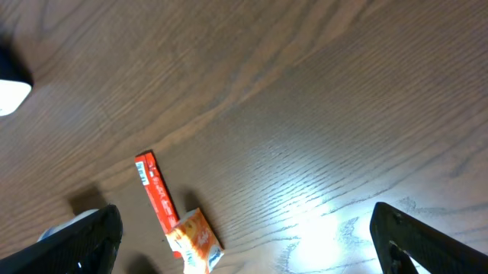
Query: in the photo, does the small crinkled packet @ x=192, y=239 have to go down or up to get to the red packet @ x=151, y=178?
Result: up
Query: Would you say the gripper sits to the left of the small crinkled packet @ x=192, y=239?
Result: no
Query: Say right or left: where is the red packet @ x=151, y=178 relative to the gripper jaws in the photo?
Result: left
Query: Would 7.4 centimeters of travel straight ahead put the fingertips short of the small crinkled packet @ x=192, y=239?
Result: yes
